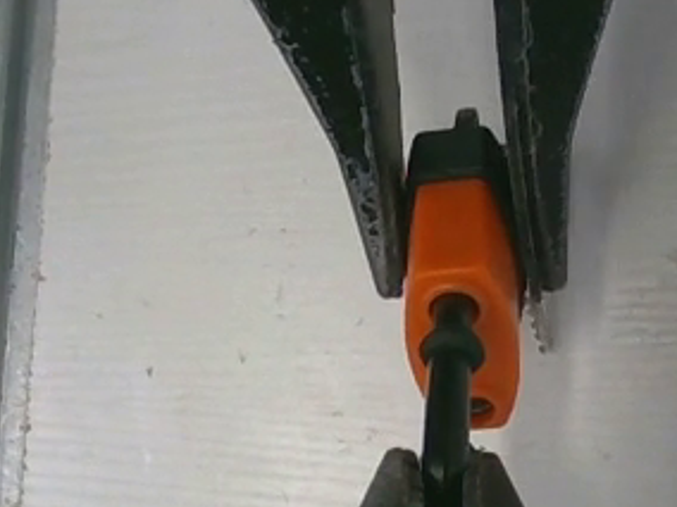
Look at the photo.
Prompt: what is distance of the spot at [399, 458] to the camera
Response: I'd estimate 0.136 m.

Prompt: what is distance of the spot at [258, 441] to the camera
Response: I'd estimate 0.260 m.

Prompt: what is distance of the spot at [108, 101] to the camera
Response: I'd estimate 0.296 m.

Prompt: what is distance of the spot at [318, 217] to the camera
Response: I'd estimate 0.266 m.

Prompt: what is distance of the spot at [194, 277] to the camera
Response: I'd estimate 0.276 m.

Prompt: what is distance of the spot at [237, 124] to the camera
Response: I'd estimate 0.280 m.

